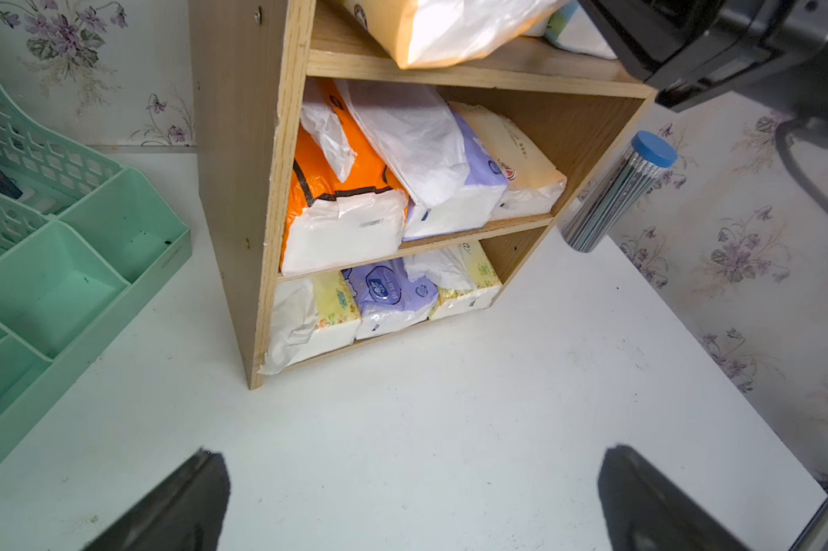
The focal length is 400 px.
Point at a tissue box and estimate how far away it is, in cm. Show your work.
Location: (394, 300)
Endpoints: (357, 303), (434, 286)
Size in pixels = √((434 - 357)² + (303 - 286)²) = 79 px
True size ≈ 9.0 cm
Distance from the camera = focal length · true size / size in pixels = 400 · 9.0 / 79 = 45.6 cm
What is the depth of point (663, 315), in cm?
68.6
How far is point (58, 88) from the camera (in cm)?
47.0
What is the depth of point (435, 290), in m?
0.449
